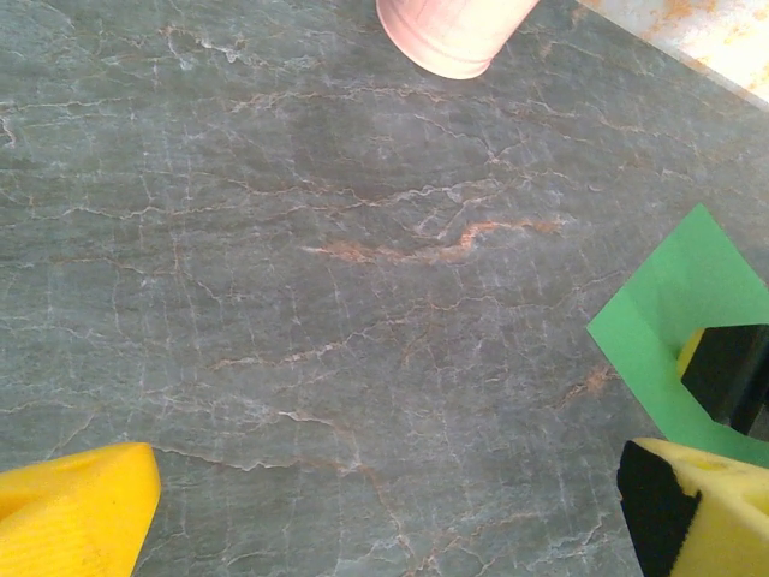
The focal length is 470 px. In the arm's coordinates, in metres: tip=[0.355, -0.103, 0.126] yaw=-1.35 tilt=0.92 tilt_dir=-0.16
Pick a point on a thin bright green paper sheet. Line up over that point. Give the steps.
Thin bright green paper sheet: at (695, 283)
Spot straight below the gripper: (264, 472)
Error right in the image ≈ 0.306 m
Error up in the image ≈ 0.129 m
Image right, in the arm's axes = (cos(yaw), sin(yaw)) = (cos(-1.35), sin(-1.35)) = (0.219, -0.976)
Image up, in the arm's axes = (-sin(yaw), cos(yaw)) = (0.976, 0.219)
Move = error right × image right + error up × image up = 0.306 × (0.219, -0.976) + 0.129 × (0.976, 0.219) = (0.193, -0.270) m
New position = tip + move = (0.355, -0.103) + (0.193, -0.270) = (0.548, -0.373) m
Distance to move = √(0.193² + (-0.270)²) = 0.332 m
Lined up already (within 0.02 m)? 0.332 ≥ 0.02, so no
